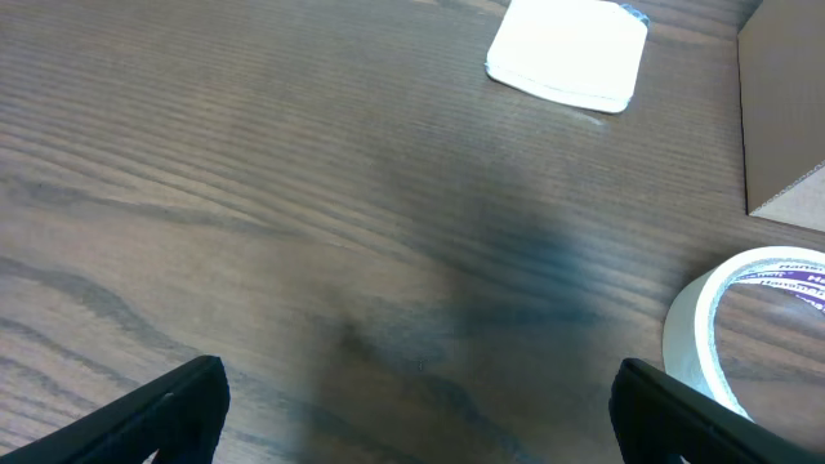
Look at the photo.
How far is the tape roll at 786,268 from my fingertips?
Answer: My estimate: 17.1 centimetres.
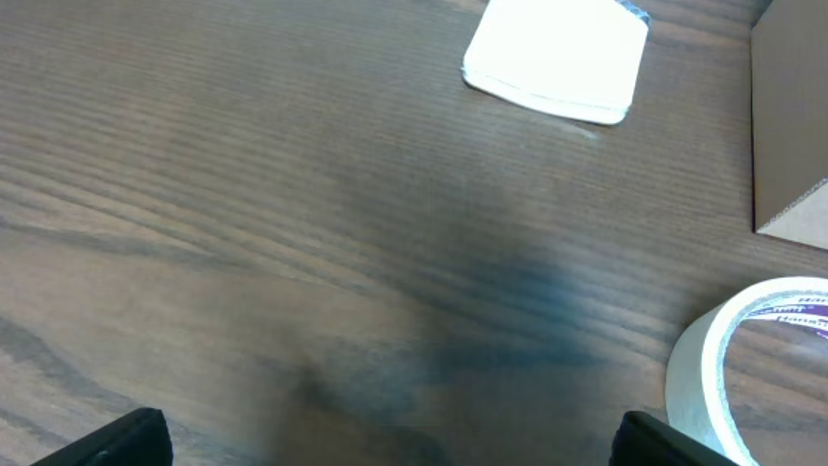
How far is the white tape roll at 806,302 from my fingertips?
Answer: My estimate: 17.0 centimetres.
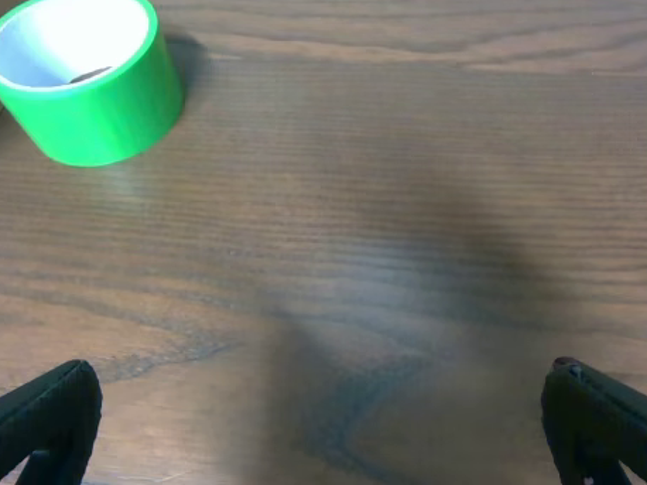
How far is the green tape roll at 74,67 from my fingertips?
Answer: My estimate: 26.0 centimetres.
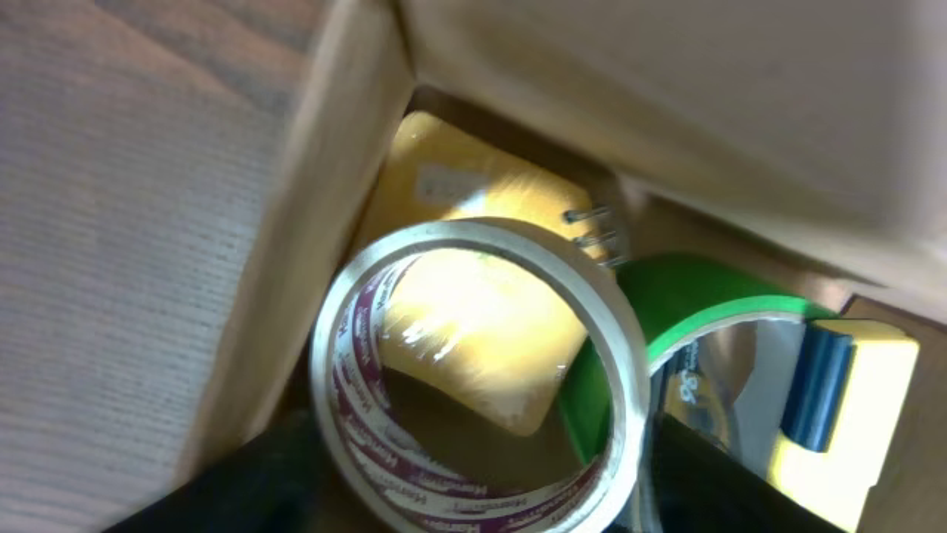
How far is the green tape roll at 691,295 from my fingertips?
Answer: My estimate: 7.6 centimetres.
